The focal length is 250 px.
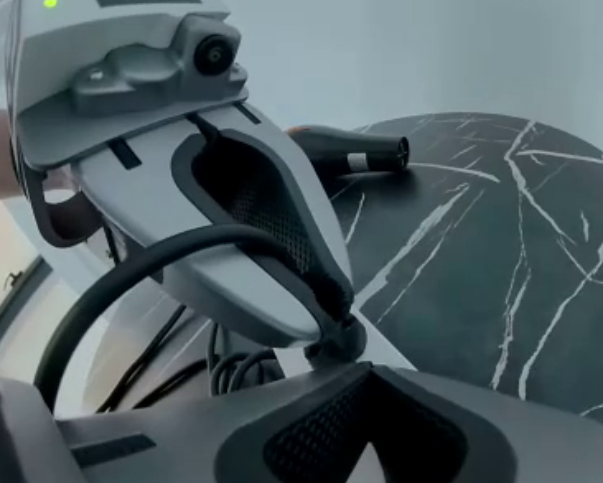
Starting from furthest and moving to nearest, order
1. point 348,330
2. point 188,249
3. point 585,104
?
point 585,104
point 348,330
point 188,249

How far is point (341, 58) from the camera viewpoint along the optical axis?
536 millimetres

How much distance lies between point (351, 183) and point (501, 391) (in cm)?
30.1

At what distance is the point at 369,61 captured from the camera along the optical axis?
1.604 ft

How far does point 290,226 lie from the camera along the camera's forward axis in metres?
0.124

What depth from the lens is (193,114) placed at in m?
0.124

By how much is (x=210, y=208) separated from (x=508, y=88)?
0.530 metres

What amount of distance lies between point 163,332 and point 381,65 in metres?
0.633

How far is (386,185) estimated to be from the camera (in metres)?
0.289

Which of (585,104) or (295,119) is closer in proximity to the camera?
(585,104)

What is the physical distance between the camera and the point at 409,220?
0.218 m

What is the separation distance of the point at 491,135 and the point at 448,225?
0.207 metres

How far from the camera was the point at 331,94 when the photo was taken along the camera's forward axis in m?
0.627

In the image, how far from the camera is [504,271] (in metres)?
0.126

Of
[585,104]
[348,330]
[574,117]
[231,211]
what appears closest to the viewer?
[348,330]

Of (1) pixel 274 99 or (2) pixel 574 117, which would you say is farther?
(1) pixel 274 99

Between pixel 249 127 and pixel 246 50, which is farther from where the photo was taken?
pixel 246 50

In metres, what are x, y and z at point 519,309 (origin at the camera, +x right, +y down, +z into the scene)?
(0.123, 0.041, 0.104)

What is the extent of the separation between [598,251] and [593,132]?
39.8 cm

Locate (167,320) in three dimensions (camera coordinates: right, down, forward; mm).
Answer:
(-174, 97, 311)

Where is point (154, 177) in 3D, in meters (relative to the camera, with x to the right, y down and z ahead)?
(-0.062, -0.026, 0.101)

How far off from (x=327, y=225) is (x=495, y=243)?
13.1 centimetres

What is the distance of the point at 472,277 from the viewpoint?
5.43 inches
